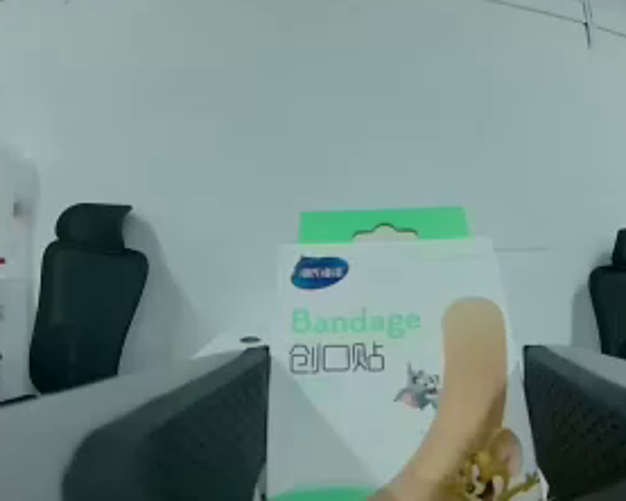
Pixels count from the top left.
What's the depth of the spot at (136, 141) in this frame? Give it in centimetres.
124.3 cm
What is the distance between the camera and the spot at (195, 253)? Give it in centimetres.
124.0 cm
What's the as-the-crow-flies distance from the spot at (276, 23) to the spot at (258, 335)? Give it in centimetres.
115.2 cm
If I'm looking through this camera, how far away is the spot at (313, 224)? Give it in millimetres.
113 mm
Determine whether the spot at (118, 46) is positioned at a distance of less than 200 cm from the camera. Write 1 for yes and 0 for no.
1
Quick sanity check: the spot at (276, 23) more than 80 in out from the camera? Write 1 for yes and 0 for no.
0
